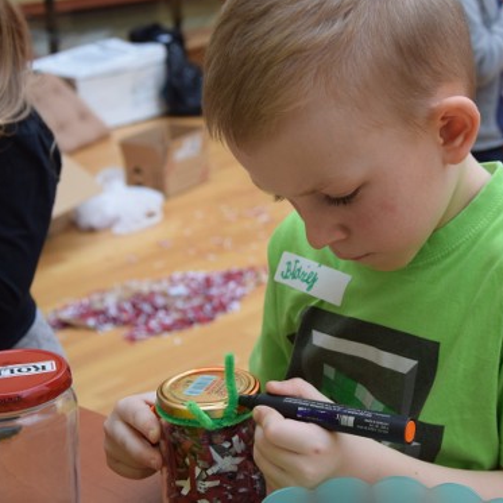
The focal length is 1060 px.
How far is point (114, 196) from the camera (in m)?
4.047
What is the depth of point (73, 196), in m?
3.938
